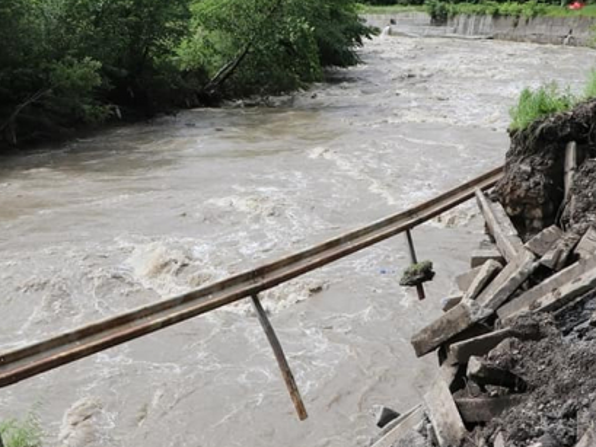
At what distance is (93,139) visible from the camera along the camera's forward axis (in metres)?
25.5

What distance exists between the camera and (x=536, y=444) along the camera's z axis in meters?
4.47

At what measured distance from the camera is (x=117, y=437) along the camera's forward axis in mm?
8356

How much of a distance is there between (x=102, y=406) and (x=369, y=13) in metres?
67.7

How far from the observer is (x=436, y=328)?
7.17 metres

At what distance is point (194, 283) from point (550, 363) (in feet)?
23.6

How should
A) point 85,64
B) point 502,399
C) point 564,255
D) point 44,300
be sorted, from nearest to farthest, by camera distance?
point 502,399 → point 564,255 → point 44,300 → point 85,64

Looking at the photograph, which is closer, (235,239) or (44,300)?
(44,300)

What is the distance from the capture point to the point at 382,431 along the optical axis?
714 centimetres

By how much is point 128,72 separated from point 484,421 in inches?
1001

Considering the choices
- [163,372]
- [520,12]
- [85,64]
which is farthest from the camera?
[520,12]

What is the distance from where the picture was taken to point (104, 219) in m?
15.9

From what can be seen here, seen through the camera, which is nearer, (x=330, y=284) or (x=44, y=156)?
(x=330, y=284)

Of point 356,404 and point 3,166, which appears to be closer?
point 356,404

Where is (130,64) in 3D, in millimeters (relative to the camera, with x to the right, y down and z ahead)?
(-5794, -5516, 29249)

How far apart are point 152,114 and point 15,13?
6.66 metres

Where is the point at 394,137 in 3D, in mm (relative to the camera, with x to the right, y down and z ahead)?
(2626, -2345, 22452)

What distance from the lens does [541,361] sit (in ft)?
18.7

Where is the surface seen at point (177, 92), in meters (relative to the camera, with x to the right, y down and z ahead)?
(-4.38, -4.77, 30.51)

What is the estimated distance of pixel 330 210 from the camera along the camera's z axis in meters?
15.5

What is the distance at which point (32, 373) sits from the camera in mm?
5923

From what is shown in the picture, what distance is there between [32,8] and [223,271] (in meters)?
15.7

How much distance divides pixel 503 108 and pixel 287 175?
31.4 feet
